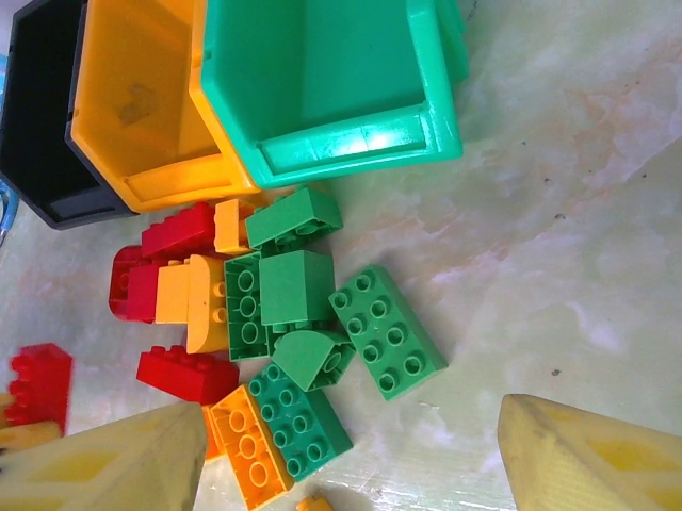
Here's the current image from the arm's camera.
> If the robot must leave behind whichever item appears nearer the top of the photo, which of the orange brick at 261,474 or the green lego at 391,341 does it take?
The orange brick
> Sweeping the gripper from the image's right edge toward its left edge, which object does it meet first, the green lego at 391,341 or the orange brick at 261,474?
The green lego
